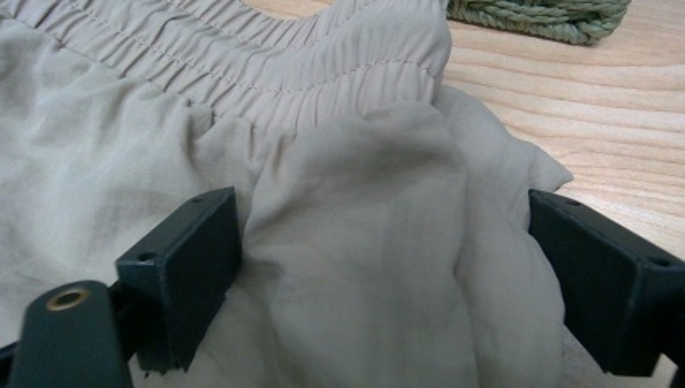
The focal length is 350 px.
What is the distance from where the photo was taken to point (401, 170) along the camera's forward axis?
0.080 m

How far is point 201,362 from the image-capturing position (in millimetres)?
73

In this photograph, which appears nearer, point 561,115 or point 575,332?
point 575,332

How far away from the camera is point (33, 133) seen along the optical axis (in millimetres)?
107

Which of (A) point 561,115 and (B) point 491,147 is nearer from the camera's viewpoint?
(B) point 491,147

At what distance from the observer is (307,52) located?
4.69 inches

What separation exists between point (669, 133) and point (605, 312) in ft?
0.294

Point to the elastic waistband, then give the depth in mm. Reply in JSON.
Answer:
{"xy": [243, 73], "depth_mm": 122}

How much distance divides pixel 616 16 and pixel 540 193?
0.090 meters

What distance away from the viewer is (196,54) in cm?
12.9

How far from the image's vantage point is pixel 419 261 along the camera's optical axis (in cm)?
7.3

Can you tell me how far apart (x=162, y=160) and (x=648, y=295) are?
112mm

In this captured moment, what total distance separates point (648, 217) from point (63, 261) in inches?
6.39

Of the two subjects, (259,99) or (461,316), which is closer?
(461,316)

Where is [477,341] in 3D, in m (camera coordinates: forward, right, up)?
(0.070, 0.027, -0.030)

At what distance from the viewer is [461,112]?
0.097 metres

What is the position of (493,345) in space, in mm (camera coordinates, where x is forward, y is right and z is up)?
(70, 30, -30)

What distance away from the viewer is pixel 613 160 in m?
0.114
